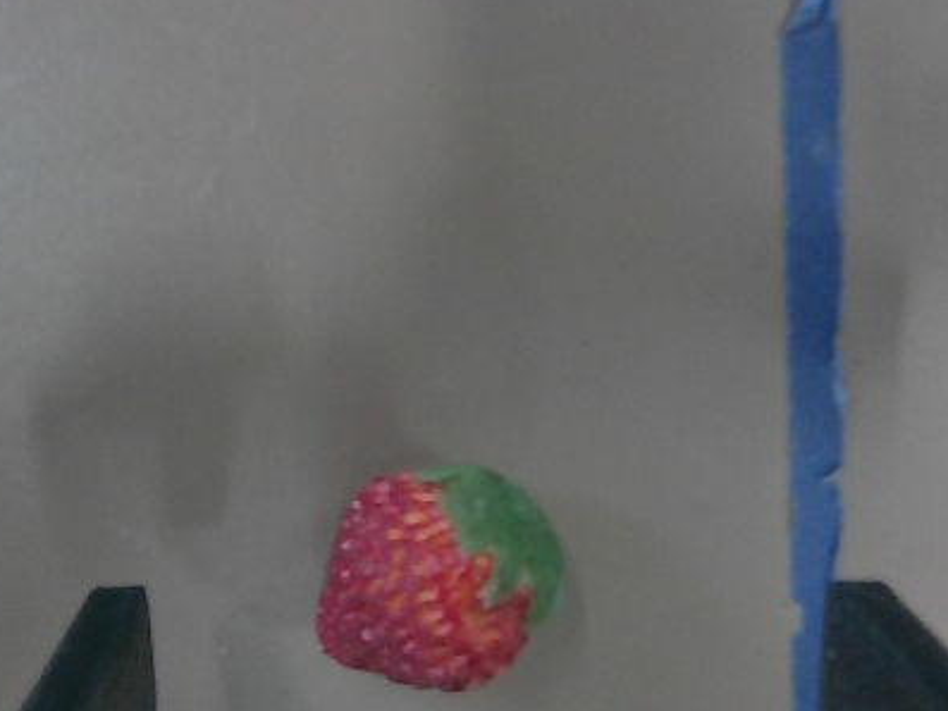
Range to the dark-red strawberry at pixel column 445, row 571? [inches] Digits only.
Answer: 6.0
will need to grip the dark-red strawberry at pixel column 445, row 571, how wide is it
[inches] Digits only.
Answer: 1.3
